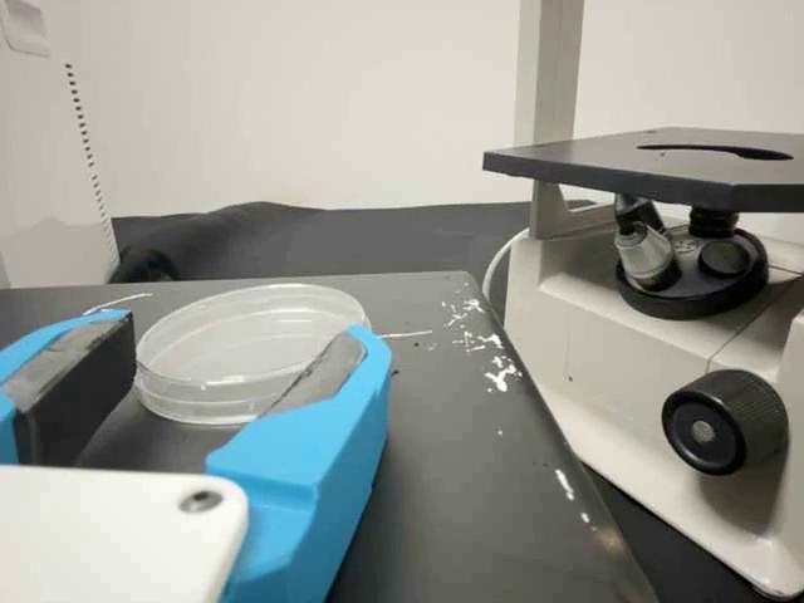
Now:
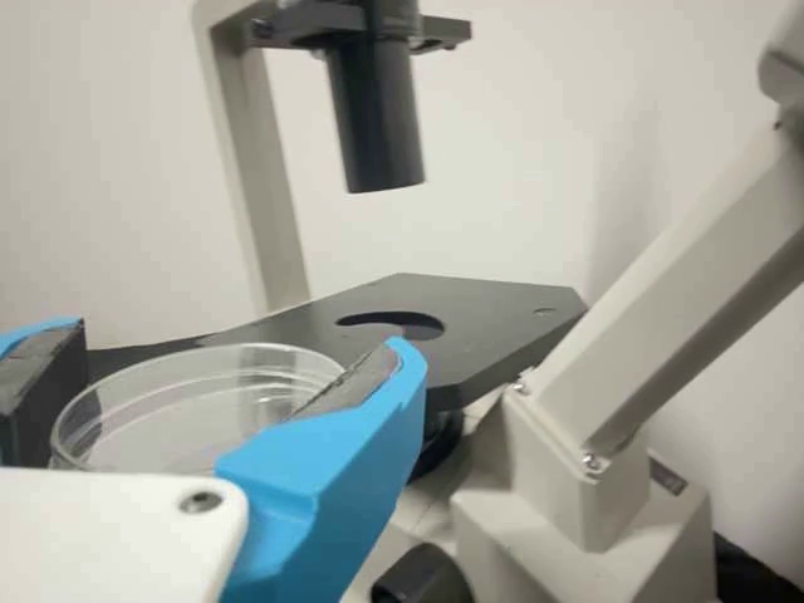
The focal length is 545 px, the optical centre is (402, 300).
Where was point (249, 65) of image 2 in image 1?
out of view
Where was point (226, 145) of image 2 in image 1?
out of view
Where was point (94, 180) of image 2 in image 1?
out of view
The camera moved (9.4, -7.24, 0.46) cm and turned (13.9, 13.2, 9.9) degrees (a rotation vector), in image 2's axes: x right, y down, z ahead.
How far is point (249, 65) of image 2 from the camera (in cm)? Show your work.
Match in image 1: out of view, so can't triangulate
Estimated depth ~ 38.8 cm
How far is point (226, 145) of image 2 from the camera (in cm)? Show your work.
Match in image 1: out of view, so can't triangulate
Estimated depth ~ 38.6 cm
